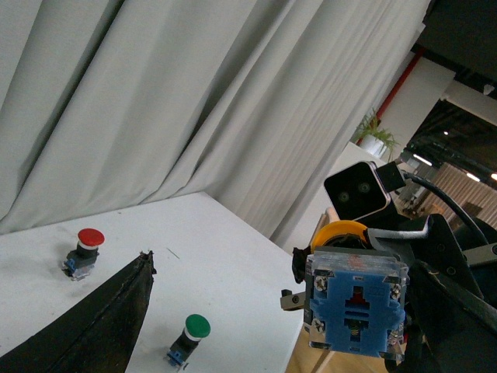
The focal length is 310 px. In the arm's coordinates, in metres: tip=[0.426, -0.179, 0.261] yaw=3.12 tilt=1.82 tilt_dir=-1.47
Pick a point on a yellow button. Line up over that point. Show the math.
Yellow button: at (357, 303)
Spot straight below the gripper: below the image
Offset right in the image ≈ 0.030 m
Offset up in the image ≈ -0.004 m
Image right, in the arm's axes = (cos(yaw), sin(yaw)) = (cos(3.12), sin(3.12)) = (-1.000, 0.022)
Image up, in the arm's axes = (-sin(yaw), cos(yaw)) = (-0.022, -1.000)
Move = offset right × image right + offset up × image up = 0.030 × (-1.000, 0.022) + (-0.004) × (-0.022, -1.000) = (-0.030, 0.005) m
Goal = tip + move = (0.426, -0.179) + (-0.030, 0.005) = (0.396, -0.174) m
Distance to move = √((-0.030)² + 0.005²) = 0.030 m
Lined up already (within 0.02 m)? 0.030 ≥ 0.02, so no
